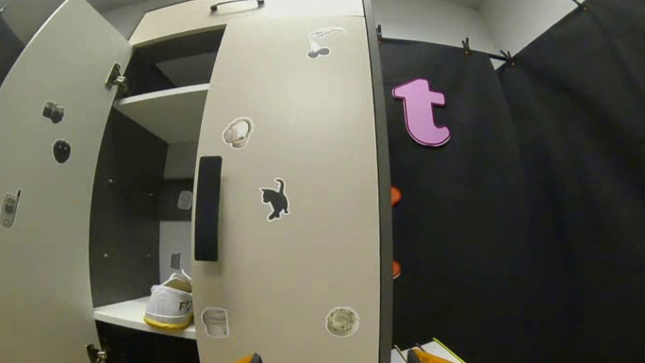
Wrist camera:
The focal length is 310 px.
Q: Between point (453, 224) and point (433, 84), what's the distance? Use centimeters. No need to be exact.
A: 55 cm
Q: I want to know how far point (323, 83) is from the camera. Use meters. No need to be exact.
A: 0.44 m
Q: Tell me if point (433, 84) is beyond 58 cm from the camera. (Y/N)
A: Y
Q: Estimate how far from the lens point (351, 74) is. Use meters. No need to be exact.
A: 0.44 m
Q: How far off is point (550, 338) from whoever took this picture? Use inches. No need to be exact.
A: 23 in
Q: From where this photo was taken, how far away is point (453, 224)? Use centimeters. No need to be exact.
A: 81 cm
